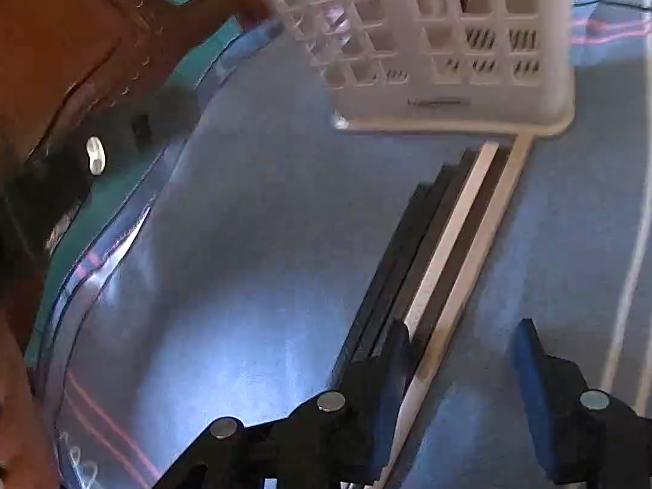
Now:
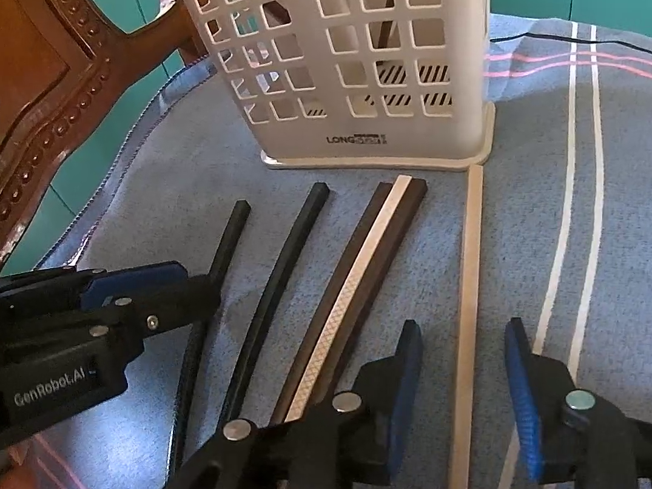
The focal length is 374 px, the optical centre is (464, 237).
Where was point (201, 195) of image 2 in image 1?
[272, 159]
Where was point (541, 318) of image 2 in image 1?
[623, 294]
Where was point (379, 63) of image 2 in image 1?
[468, 29]
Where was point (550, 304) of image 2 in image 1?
[633, 279]
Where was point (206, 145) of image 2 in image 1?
[273, 109]
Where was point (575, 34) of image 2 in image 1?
[648, 3]
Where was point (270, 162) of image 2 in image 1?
[343, 127]
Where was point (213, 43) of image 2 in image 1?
[285, 8]
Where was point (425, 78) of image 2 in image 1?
[514, 45]
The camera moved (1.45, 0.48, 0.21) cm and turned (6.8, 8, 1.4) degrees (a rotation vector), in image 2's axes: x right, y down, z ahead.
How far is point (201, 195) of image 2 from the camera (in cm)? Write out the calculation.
In image 1: (272, 159)
Lens distortion: too large to triangulate
Estimated depth: about 17.6 cm
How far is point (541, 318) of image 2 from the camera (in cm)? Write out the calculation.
In image 1: (623, 294)
Lens distortion: too large to triangulate
Estimated depth: about 12.8 cm
